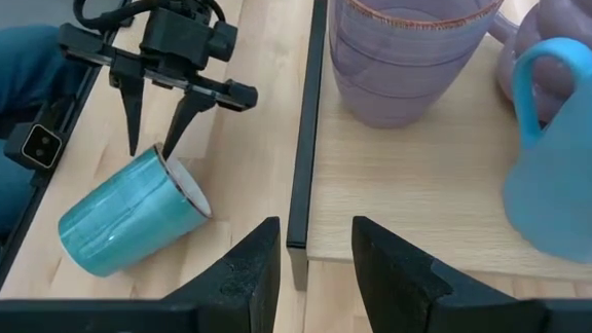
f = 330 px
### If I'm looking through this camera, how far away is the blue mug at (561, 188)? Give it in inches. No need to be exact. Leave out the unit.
6

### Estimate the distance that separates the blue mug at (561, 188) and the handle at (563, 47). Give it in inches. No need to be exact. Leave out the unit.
3

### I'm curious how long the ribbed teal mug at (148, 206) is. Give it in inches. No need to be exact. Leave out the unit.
6

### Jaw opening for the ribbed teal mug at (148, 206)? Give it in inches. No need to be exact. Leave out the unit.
3

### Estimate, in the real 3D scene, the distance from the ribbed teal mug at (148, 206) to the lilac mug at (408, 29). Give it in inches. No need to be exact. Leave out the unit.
10

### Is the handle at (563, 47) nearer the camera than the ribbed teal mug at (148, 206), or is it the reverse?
handle

